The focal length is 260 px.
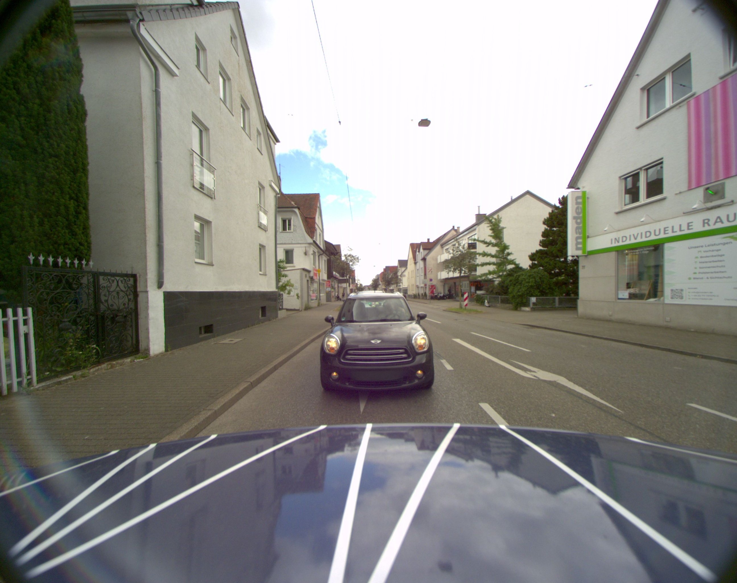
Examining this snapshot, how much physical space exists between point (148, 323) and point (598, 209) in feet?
56.8

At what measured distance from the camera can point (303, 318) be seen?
1619 cm

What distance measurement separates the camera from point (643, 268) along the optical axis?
438 inches

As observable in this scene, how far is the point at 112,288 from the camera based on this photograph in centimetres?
563

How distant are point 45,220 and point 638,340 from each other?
573 inches

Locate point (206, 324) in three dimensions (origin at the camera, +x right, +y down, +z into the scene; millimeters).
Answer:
(-4988, 914, 7906)

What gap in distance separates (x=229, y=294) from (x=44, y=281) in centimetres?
521

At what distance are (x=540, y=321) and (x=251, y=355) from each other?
527 inches

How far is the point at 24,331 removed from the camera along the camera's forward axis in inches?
149

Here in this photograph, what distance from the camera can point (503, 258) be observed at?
25419mm

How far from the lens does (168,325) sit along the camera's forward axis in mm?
6381

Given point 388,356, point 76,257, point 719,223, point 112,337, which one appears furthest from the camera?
point 719,223

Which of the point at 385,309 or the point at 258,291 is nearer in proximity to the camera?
the point at 385,309

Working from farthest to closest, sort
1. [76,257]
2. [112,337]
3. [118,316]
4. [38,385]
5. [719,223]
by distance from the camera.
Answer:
1. [719,223]
2. [118,316]
3. [112,337]
4. [76,257]
5. [38,385]

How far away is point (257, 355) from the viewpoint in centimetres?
674

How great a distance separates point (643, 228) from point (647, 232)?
31 cm

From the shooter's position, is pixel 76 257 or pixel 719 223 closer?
pixel 76 257

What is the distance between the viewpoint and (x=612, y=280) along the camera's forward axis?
1130cm

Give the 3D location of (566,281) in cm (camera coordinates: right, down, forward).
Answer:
(1296, -84, 1702)

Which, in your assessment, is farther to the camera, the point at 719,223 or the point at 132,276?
the point at 719,223

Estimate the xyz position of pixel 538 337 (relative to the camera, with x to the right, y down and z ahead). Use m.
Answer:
(6.00, 1.53, 9.20)

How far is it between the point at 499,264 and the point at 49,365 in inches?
1116

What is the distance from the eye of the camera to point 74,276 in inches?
182
